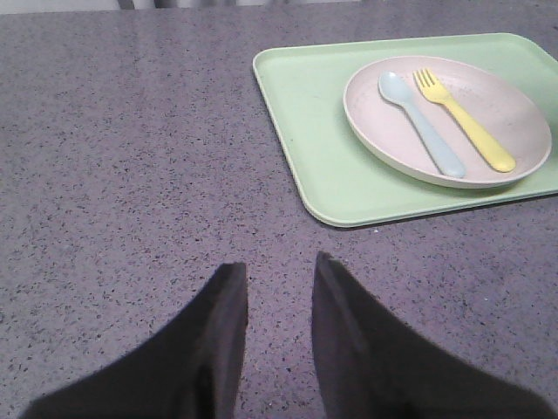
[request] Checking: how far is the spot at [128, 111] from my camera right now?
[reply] 0.433 meters.
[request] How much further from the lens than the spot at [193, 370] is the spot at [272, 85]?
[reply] 0.408 meters.
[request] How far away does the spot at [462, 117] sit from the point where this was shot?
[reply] 0.435 meters.
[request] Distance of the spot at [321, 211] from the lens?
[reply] 0.358 meters.
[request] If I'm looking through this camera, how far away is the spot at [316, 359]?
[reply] 0.110 meters.
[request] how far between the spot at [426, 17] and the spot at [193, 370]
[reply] 0.657 meters.
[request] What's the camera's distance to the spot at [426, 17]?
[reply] 0.620 meters.
